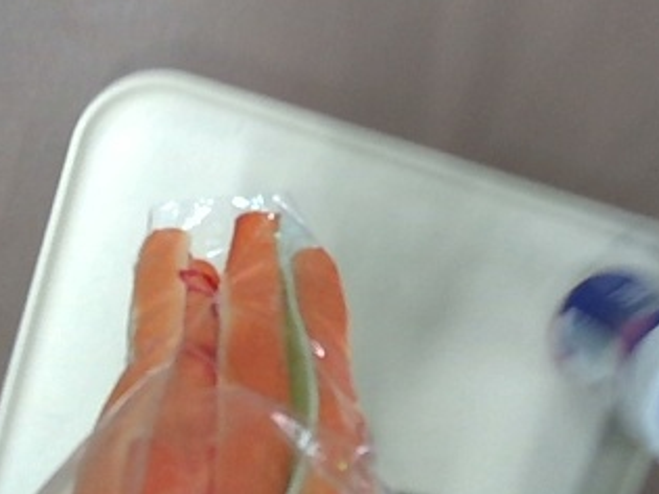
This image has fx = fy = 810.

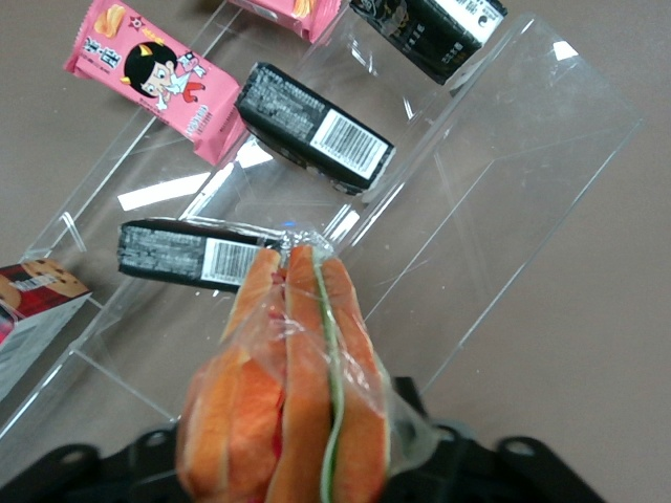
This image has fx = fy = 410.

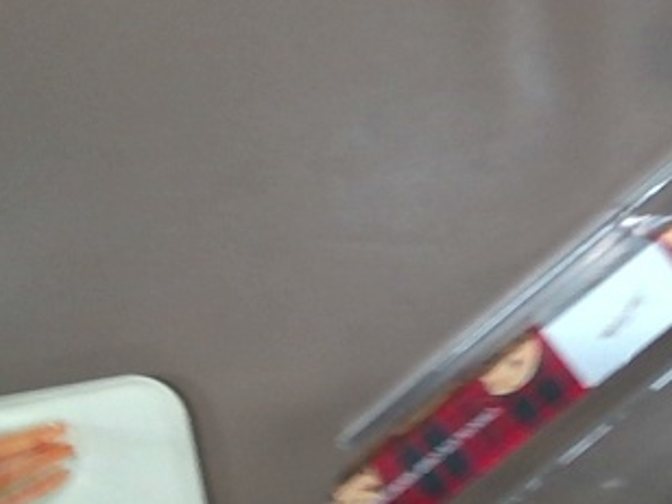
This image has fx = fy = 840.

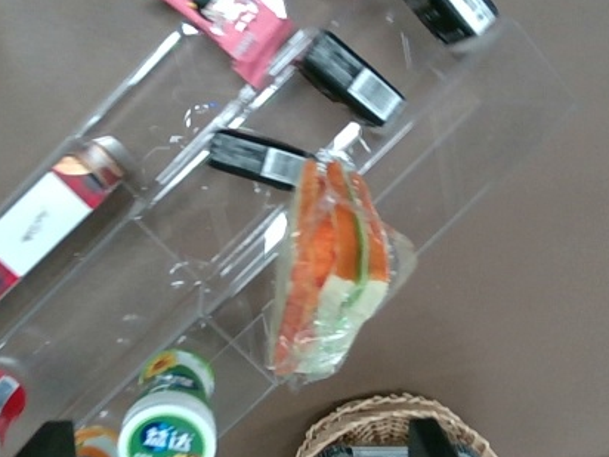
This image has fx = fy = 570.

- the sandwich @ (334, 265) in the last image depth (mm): 295
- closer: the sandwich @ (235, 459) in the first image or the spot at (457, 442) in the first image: sandwich @ (235, 459) in the first image
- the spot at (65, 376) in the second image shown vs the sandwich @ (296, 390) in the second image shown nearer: sandwich @ (296, 390) in the second image shown
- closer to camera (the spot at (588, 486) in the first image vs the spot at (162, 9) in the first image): spot at (162, 9) in the first image
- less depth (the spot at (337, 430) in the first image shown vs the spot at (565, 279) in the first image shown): spot at (337, 430) in the first image shown
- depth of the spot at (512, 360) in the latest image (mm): 598
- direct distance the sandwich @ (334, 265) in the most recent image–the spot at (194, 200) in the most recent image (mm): 259
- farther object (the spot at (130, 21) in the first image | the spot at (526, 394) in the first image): spot at (526, 394) in the first image
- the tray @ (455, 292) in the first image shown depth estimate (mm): 331
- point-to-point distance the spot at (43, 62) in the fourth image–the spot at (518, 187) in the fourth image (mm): 452
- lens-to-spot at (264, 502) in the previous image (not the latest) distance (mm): 560
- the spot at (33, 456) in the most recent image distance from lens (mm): 118
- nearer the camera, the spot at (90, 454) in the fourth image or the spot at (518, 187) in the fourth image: spot at (90, 454) in the fourth image
